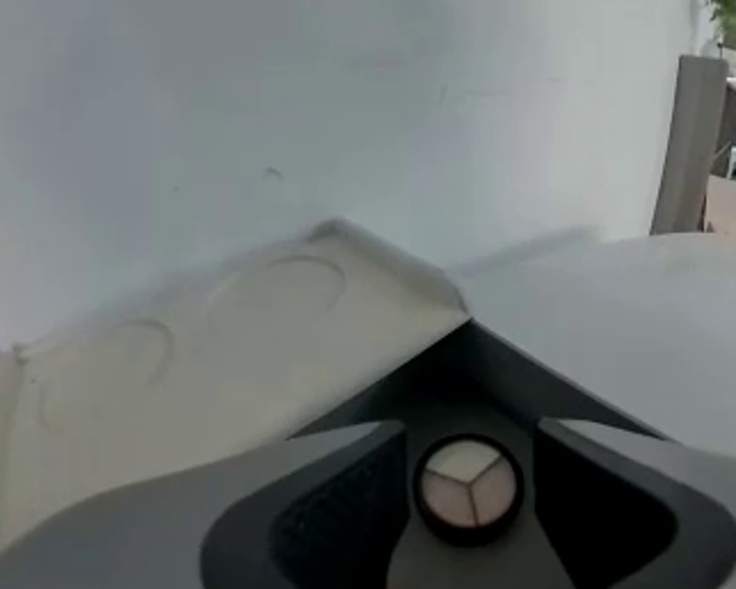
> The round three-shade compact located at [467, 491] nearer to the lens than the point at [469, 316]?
yes
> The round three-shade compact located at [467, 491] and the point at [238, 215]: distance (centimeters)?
roughly 20.5 centimeters
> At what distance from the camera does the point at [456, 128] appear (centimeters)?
roughly 28.3 centimeters
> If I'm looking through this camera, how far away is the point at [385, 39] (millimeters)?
roughly 217 millimeters
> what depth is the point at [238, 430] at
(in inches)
roughly 5.2 inches
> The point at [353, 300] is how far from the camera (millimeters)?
roughly 186 millimeters
